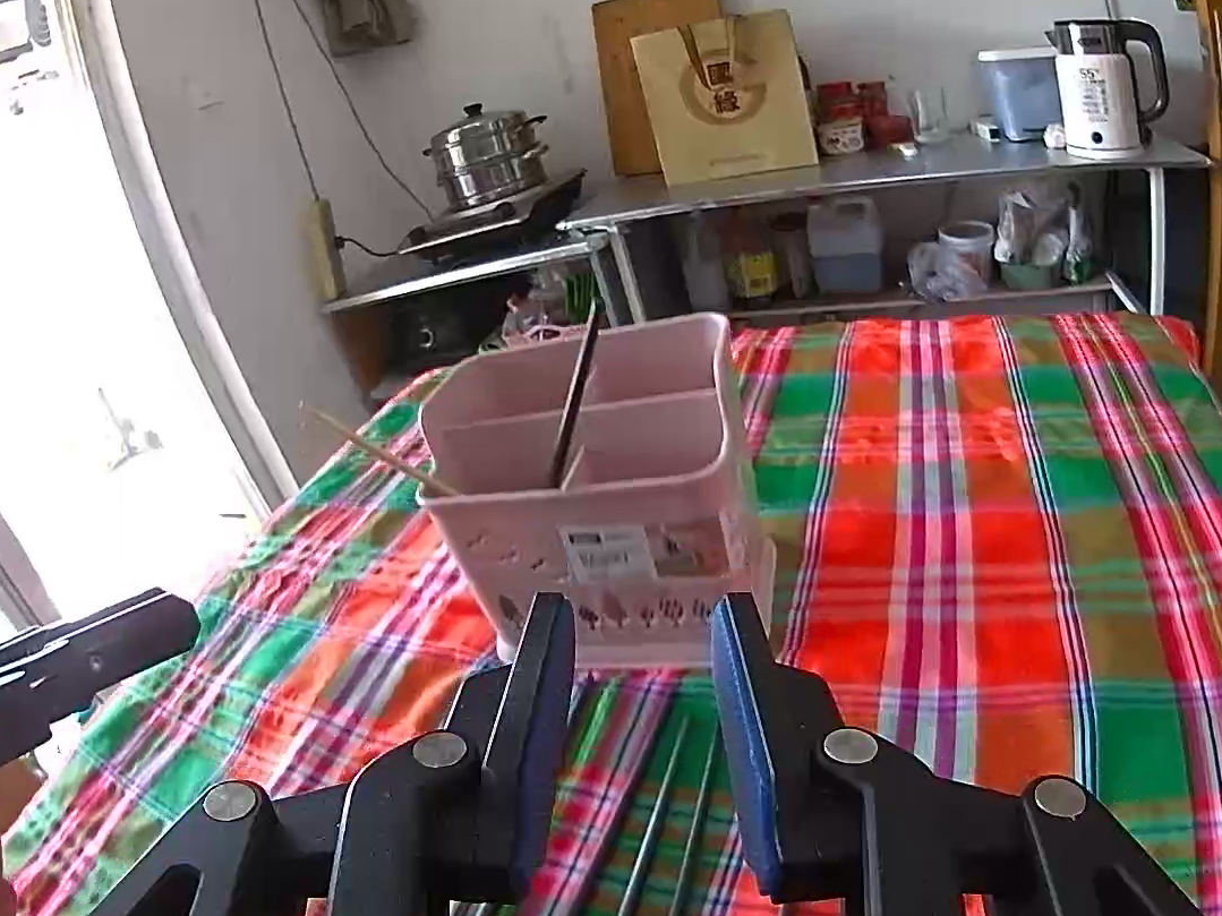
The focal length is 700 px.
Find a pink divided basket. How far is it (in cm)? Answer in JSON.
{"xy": [651, 527], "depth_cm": 29.0}
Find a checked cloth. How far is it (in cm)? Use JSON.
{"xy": [1041, 562], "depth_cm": 31.1}
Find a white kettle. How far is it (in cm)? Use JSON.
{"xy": [1097, 82], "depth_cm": 82.8}
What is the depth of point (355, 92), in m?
1.549
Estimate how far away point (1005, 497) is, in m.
0.361
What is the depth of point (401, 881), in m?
0.055
